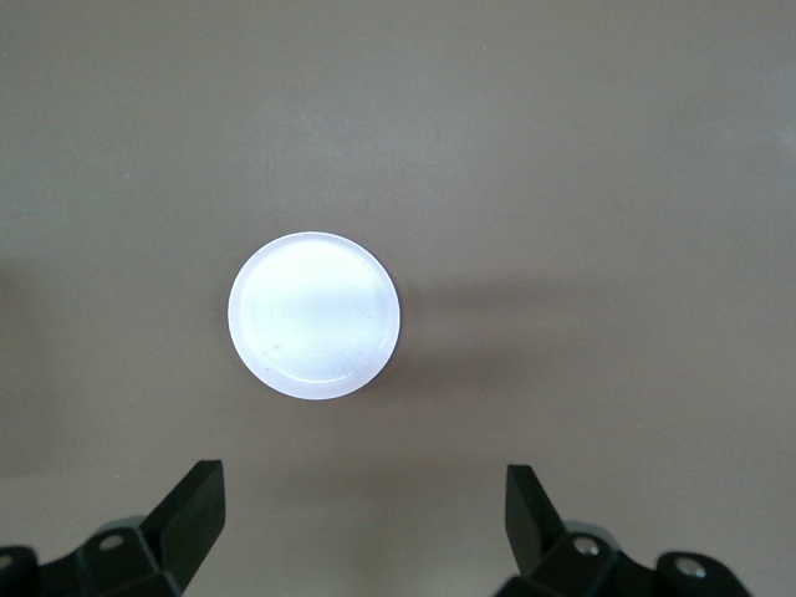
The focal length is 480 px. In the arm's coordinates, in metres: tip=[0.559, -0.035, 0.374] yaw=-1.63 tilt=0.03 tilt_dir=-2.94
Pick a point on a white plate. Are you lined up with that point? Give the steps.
White plate: at (314, 315)
Where the gripper would land: (385, 306)
Gap right in the image ~ -0.079 m
Gap up in the image ~ -0.010 m
Image right, in the arm's axes = (cos(yaw), sin(yaw)) = (cos(-1.63), sin(-1.63)) = (-0.059, -0.998)
Image up, in the arm's axes = (-sin(yaw), cos(yaw)) = (0.998, -0.059)
Move = gap right * image right + gap up * image up = -0.079 * (-0.059, -0.998) + (-0.010) * (0.998, -0.059) = (-0.005, 0.079) m
Target = tip + move = (0.559, -0.035) + (-0.005, 0.079) = (0.554, 0.044) m
Distance to move = sqrt((-0.005)**2 + 0.079**2) = 0.079 m
Lined up (within 0.02 m)? 0.079 >= 0.02, so no
